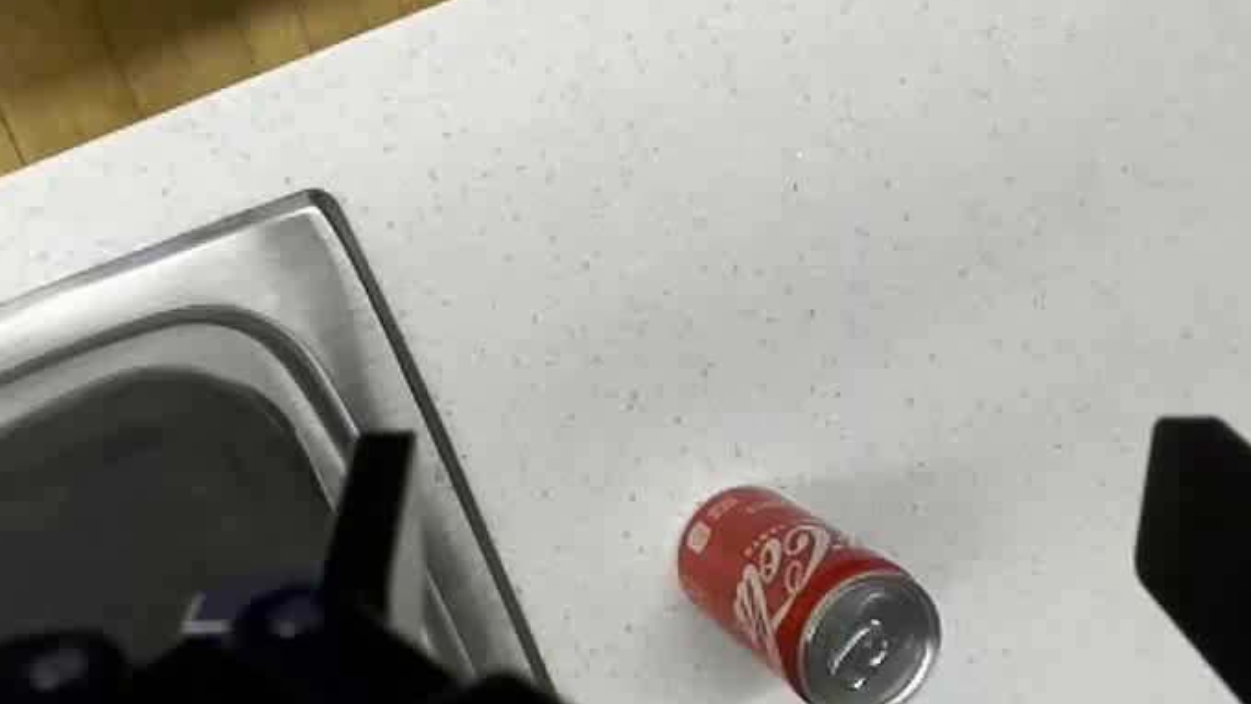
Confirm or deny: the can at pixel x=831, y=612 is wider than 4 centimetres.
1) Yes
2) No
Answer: 1
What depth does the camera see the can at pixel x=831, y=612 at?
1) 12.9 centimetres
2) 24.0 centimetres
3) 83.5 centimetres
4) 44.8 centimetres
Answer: 4
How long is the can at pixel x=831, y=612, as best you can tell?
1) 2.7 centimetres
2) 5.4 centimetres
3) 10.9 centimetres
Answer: 3
